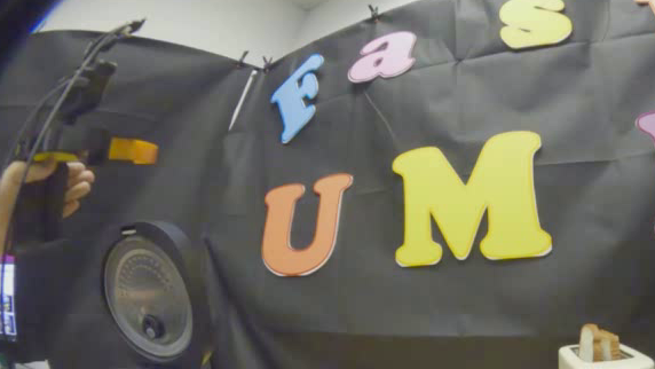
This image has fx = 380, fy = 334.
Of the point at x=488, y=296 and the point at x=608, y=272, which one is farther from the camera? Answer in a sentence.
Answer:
Comparing how far the point at x=608, y=272 and the point at x=488, y=296 are from the camera, the farther is the point at x=488, y=296.
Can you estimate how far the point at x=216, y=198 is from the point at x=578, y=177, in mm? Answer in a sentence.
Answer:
The distance separating the point at x=578, y=177 and the point at x=216, y=198 is roughly 1251 mm.
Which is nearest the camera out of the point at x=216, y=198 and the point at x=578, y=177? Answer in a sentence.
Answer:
In the comparison between the point at x=216, y=198 and the point at x=578, y=177, the closer to the camera is the point at x=578, y=177.
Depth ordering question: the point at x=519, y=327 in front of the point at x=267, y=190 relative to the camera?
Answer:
Yes
